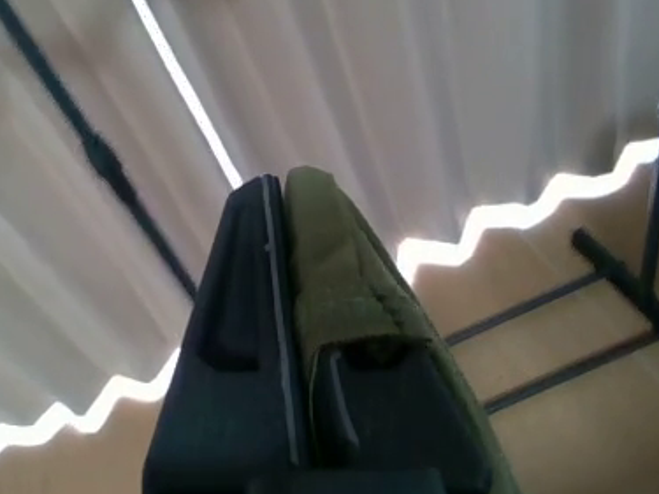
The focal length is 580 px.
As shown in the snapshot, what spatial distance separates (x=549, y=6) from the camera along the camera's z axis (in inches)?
39.92

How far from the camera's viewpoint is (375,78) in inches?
38.94

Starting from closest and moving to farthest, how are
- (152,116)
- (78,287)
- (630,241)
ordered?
(152,116) → (78,287) → (630,241)

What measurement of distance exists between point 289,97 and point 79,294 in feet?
1.84

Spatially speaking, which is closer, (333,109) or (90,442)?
(333,109)

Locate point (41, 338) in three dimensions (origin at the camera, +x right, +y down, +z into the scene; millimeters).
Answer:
(-612, 196, 1157)

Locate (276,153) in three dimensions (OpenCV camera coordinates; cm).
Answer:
(-10.1, -17.4, 106.4)

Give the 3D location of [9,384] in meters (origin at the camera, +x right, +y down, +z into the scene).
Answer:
(-0.711, 0.308, 1.204)

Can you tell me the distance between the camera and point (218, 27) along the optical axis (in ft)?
2.77

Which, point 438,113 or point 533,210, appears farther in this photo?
point 533,210

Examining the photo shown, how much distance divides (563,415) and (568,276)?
295mm

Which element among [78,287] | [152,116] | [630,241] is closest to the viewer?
[152,116]

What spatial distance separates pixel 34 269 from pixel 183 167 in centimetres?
34.5

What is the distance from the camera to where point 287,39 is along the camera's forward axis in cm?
87.5

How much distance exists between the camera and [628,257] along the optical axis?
1.25 m

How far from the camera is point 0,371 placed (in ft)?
3.83

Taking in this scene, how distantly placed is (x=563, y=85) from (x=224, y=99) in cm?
65.0

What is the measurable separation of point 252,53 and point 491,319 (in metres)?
0.72

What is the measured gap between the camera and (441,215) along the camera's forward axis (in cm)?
127.1

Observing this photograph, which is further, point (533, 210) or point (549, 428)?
point (533, 210)

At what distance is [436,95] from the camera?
105.0cm

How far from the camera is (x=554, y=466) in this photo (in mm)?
1057

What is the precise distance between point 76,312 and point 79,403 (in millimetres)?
341
